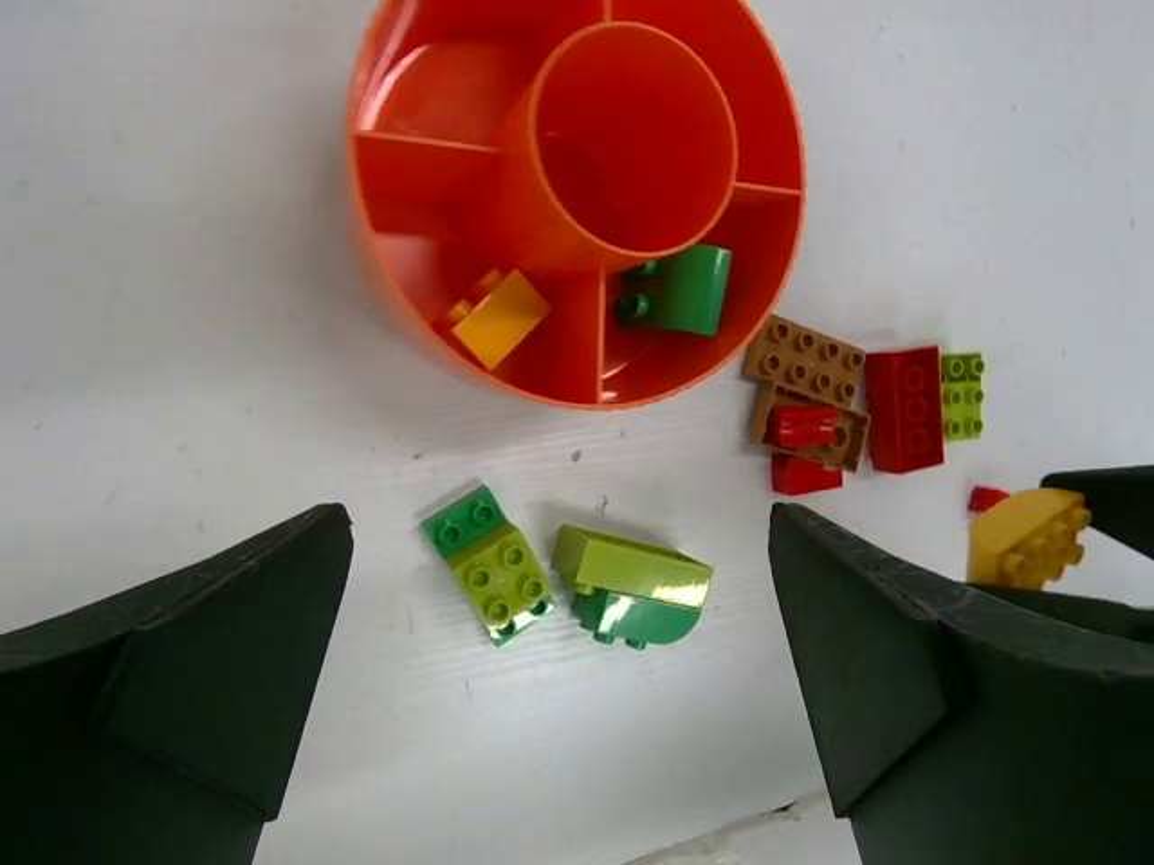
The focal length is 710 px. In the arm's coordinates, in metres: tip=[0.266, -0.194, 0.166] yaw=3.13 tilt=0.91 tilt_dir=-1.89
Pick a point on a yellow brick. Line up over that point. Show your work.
Yellow brick: at (507, 316)
Spot straight below the gripper: (432, 467)
Error right in the picture ≈ 0.016 m
Error up in the picture ≈ 0.055 m
Picture right, in the arm's axes = (cos(yaw), sin(yaw)) = (cos(3.13), sin(3.13)) = (-1.000, 0.012)
Picture up, in the arm's axes = (-sin(yaw), cos(yaw)) = (-0.012, -1.000)
Move = error right · picture right + error up · picture up = 0.016 · (-1.000, 0.012) + 0.055 · (-0.012, -1.000) = (-0.017, -0.055) m
Goal = tip + move = (0.266, -0.194) + (-0.017, -0.055) = (0.249, -0.249) m
Length of the move = √((-0.017)² + (-0.055)²) = 0.058 m
Lined up before the move (within 0.02 m)? 0.058 ≥ 0.02, so no
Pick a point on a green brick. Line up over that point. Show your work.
Green brick: at (475, 514)
Spot straight below the gripper: (432, 467)
Error right in the picture ≈ 0.015 m
Error up in the picture ≈ -0.019 m
Picture right, in the arm's axes = (cos(yaw), sin(yaw)) = (cos(3.13), sin(3.13)) = (-1.000, 0.012)
Picture up, in the arm's axes = (-sin(yaw), cos(yaw)) = (-0.012, -1.000)
Move = error right · picture right + error up · picture up = 0.015 · (-1.000, 0.012) + (-0.019) · (-0.012, -1.000) = (-0.015, 0.019) m
Goal = tip + move = (0.266, -0.194) + (-0.015, 0.019) = (0.251, -0.175) m
Length of the move = √((-0.015)² + 0.019²) = 0.024 m
Lined up before the move (within 0.02 m)? 0.024 ≥ 0.02, so no
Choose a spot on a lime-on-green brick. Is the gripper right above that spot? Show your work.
Lime-on-green brick: at (498, 572)
Spot straight below the gripper: (432, 467)
Error right in the picture ≈ 0.021 m
Error up in the picture ≈ -0.041 m
Picture right, in the arm's axes = (cos(yaw), sin(yaw)) = (cos(3.13), sin(3.13)) = (-1.000, 0.012)
Picture up, in the arm's axes = (-sin(yaw), cos(yaw)) = (-0.012, -1.000)
Move = error right · picture right + error up · picture up = 0.021 · (-1.000, 0.012) + (-0.041) · (-0.012, -1.000) = (-0.021, 0.041) m
Goal = tip + move = (0.266, -0.194) + (-0.021, 0.041) = (0.245, -0.153) m
Length of the move = √((-0.021)² + 0.041²) = 0.046 m
Lined up (within 0.02 m)? 0.046 ≥ 0.02, so no
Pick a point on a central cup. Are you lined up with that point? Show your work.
Central cup: at (615, 175)
Spot straight below the gripper: (432, 467)
Error right in the picture ≈ 0.061 m
Error up in the picture ≈ 0.111 m
Picture right, in the arm's axes = (cos(yaw), sin(yaw)) = (cos(3.13), sin(3.13)) = (-1.000, 0.012)
Picture up, in the arm's axes = (-sin(yaw), cos(yaw)) = (-0.012, -1.000)
Move = error right · picture right + error up · picture up = 0.061 · (-1.000, 0.012) + 0.111 · (-0.012, -1.000) = (-0.062, -0.110) m
Goal = tip + move = (0.266, -0.194) + (-0.062, -0.110) = (0.204, -0.304) m
Length of the move = √((-0.062)² + (-0.110)²) = 0.126 m
Lined up (within 0.02 m)? 0.126 ≥ 0.02, so no
